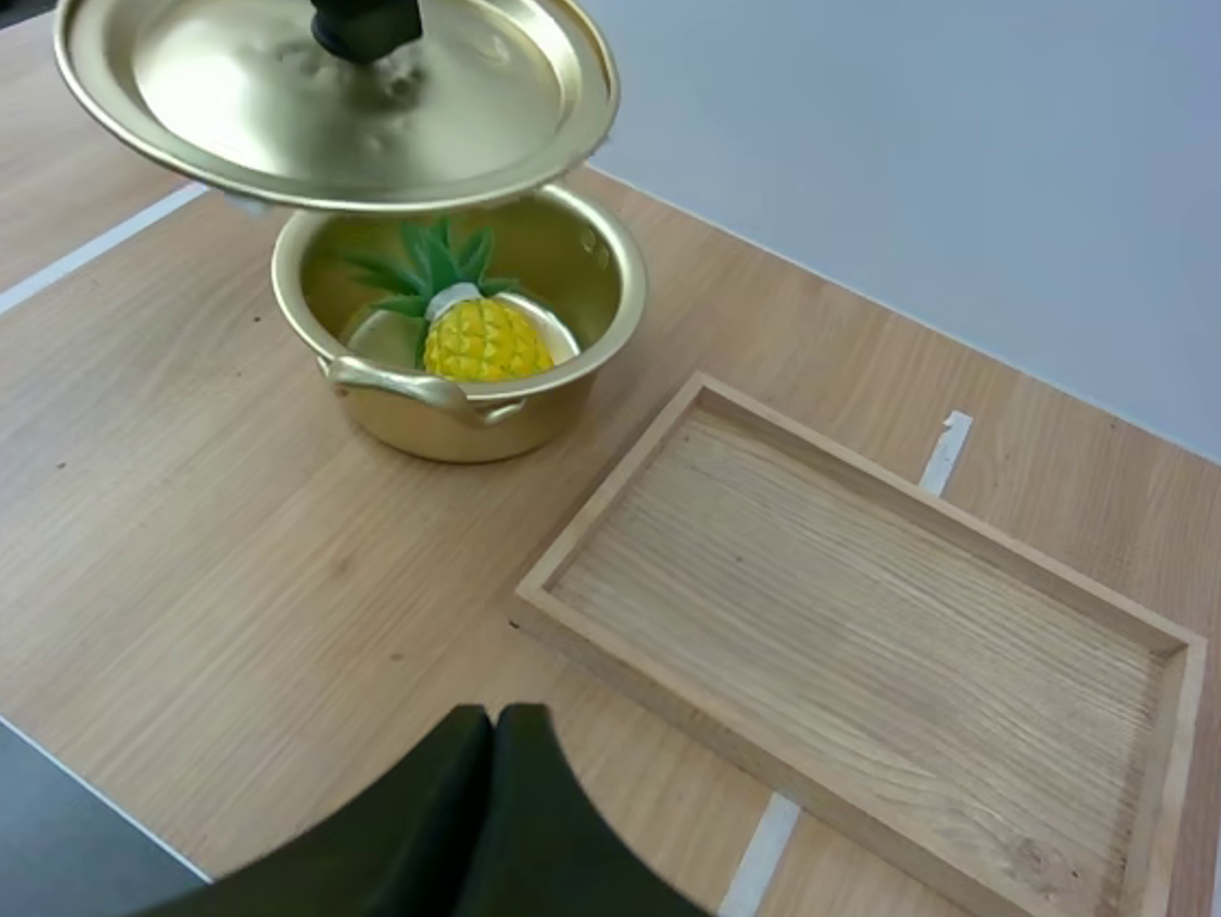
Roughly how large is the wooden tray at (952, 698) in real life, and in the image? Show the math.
Real size: about 26.3 cm
Edge pixels: (610, 476), (1176, 832)
Size in the image = sqrt((1176 - 610)^2 + (832 - 476)^2) = 669 px
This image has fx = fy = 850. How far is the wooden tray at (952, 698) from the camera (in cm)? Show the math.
Distance = focal length * real size / size in the image = 850 * 26.3 / 669 = 33.4 cm
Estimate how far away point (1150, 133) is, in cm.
38.7
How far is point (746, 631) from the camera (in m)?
0.362
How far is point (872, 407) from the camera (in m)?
0.465
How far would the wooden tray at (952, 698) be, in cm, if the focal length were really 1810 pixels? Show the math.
Distance = focal length * real size / size in the image = 1810 * 26.3 / 669 = 71.2 cm
